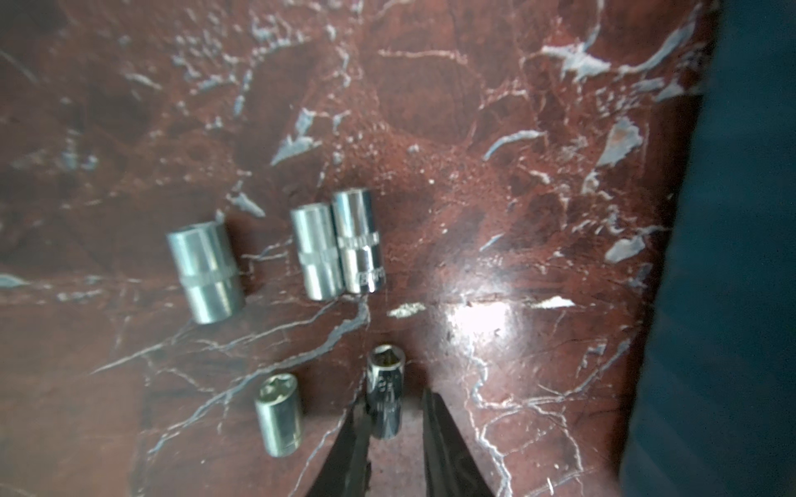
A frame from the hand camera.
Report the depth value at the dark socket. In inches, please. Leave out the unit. 3.4
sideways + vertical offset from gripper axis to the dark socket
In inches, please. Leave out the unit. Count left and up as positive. [+0.2, +0.4]
